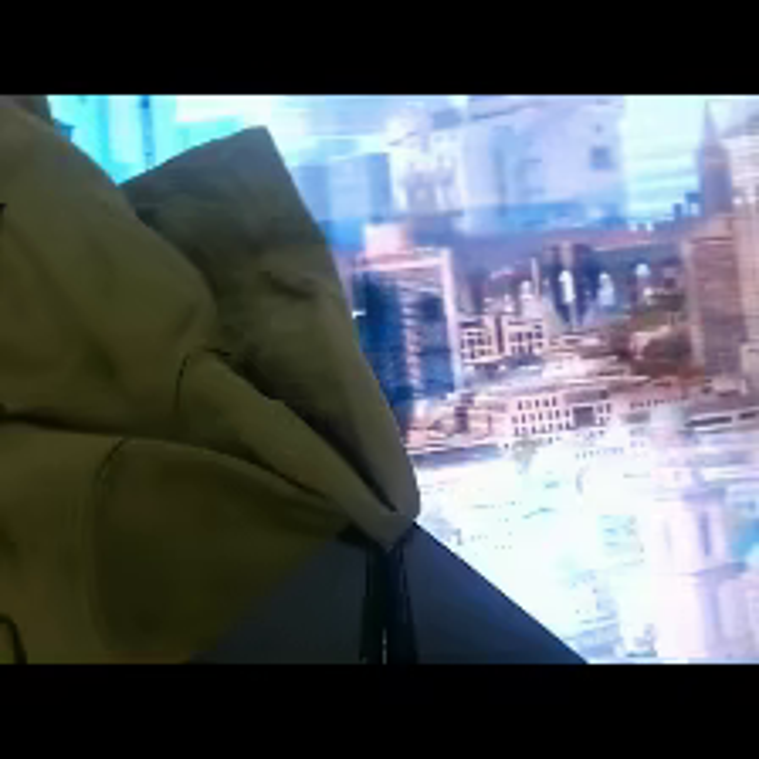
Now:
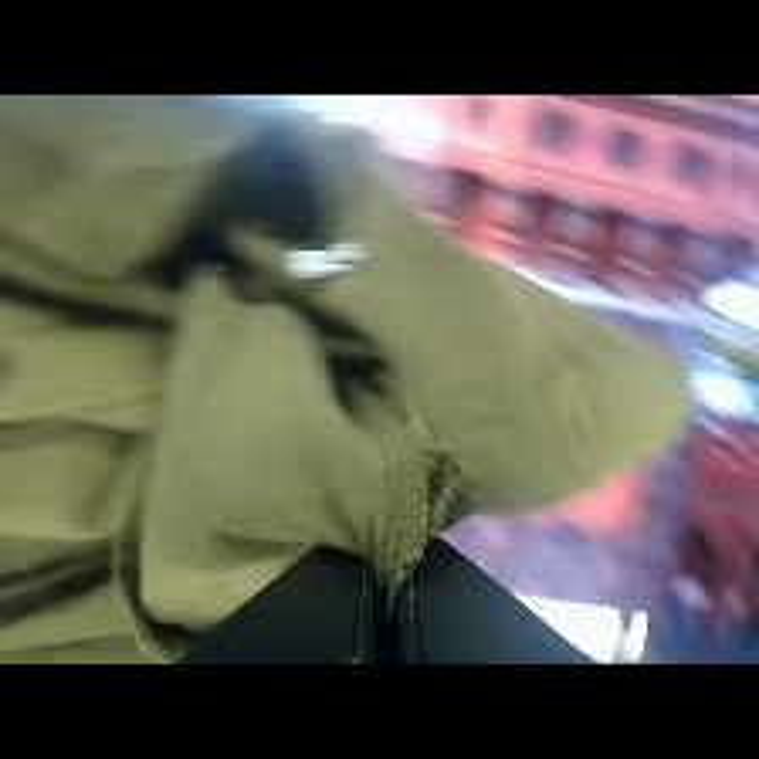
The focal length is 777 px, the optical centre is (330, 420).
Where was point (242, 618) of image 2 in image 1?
on the gripper
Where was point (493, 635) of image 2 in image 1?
on the gripper
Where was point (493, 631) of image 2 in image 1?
on the gripper
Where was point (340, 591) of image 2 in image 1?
on the gripper
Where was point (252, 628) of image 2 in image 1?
on the gripper
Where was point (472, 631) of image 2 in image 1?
on the gripper
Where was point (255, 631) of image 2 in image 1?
on the gripper
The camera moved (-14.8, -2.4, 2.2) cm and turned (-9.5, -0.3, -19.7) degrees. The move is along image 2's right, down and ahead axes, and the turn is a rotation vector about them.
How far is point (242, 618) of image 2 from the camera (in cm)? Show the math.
In image 1: it moves with the camera, so can't triangulate
Estimated depth ≈ 11.4 cm
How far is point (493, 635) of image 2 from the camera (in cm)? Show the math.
In image 1: it moves with the camera, so can't triangulate
Estimated depth ≈ 10.9 cm
